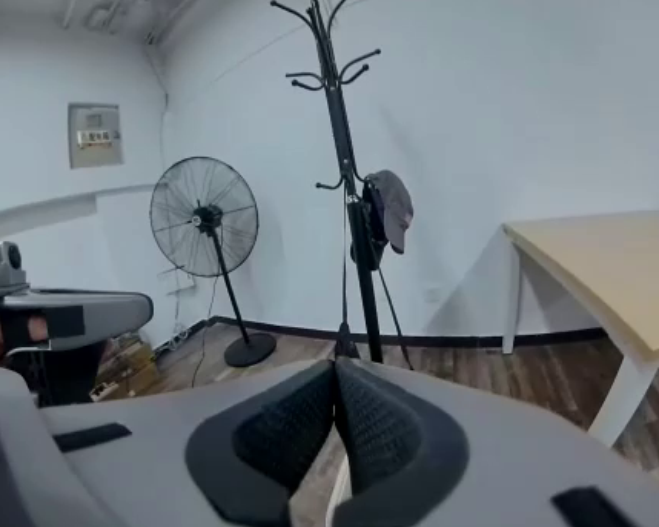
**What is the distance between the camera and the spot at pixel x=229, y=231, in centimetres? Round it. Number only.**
151

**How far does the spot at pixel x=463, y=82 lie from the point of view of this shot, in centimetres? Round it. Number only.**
88

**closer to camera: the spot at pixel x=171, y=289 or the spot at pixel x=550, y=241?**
spot at pixel x=550, y=241

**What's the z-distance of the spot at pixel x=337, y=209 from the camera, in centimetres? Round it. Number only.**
139

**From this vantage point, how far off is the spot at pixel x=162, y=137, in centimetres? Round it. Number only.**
176

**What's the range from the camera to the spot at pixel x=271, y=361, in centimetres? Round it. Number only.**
161

